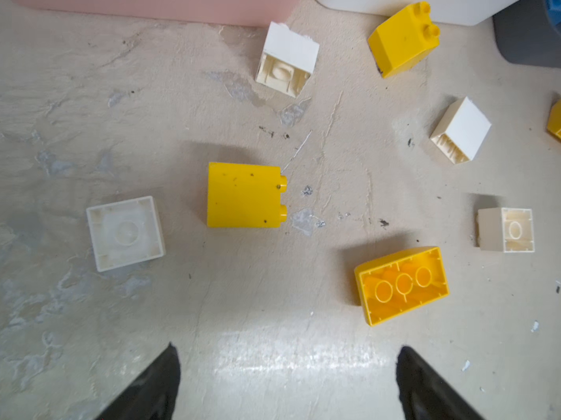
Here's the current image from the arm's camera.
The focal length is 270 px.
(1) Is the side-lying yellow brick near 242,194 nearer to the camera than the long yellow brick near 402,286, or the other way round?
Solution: The side-lying yellow brick
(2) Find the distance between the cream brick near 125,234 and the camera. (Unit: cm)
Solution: 14 centimetres
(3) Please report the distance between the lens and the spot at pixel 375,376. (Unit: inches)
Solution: 7 inches
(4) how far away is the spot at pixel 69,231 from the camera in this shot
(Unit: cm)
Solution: 15 centimetres
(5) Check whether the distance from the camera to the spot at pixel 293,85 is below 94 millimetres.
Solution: Nope
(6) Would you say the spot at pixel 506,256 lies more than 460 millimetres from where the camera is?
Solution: Nope
